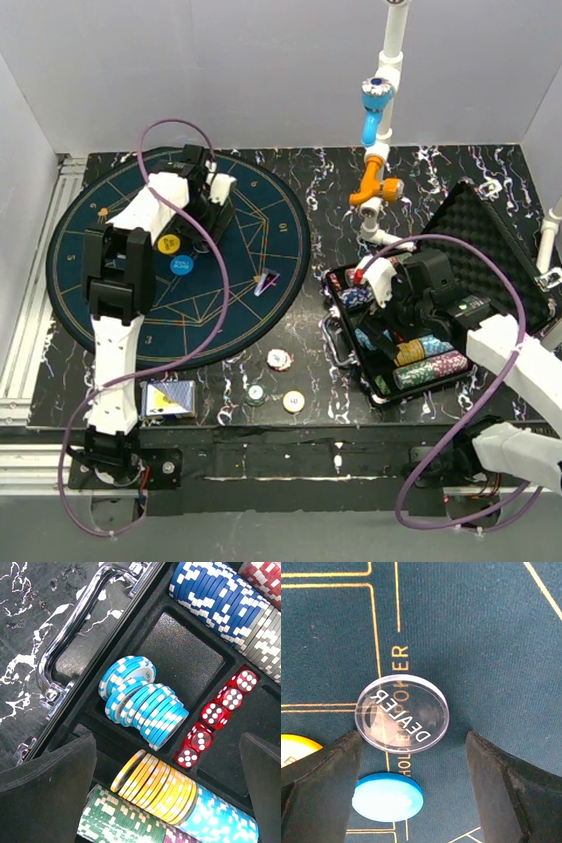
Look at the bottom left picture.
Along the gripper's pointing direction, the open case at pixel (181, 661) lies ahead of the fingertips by 79 mm.
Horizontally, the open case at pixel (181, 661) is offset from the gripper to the right.
